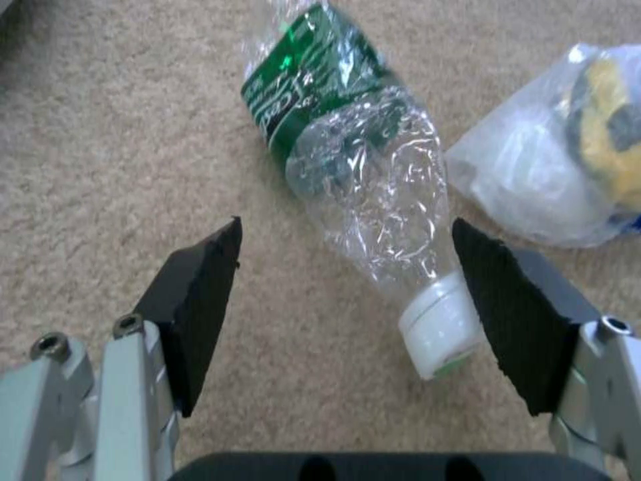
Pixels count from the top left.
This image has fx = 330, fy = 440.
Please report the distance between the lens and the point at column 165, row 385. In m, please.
Around 0.082m
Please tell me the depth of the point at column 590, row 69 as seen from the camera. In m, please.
Around 0.145m
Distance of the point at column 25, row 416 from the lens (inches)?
Around 2.5in
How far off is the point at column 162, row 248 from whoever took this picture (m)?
Around 0.161m
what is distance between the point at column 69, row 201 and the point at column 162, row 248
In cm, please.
Around 5.7cm
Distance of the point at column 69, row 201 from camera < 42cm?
Yes
